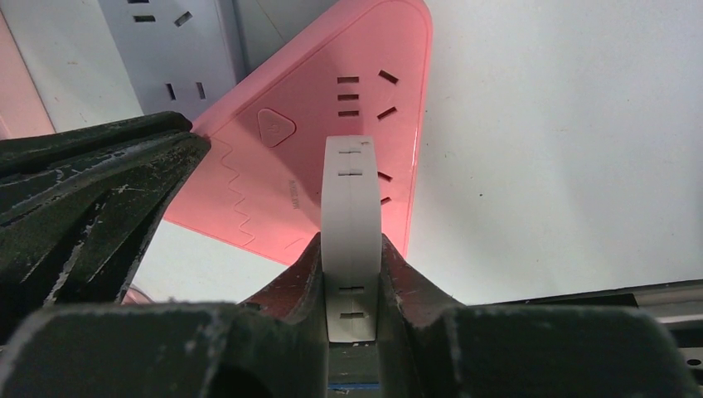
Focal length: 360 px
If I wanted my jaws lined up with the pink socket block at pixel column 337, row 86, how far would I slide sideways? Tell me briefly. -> Around 0.5 cm left.
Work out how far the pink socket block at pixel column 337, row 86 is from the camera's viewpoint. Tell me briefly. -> I'd say 12.3 cm.
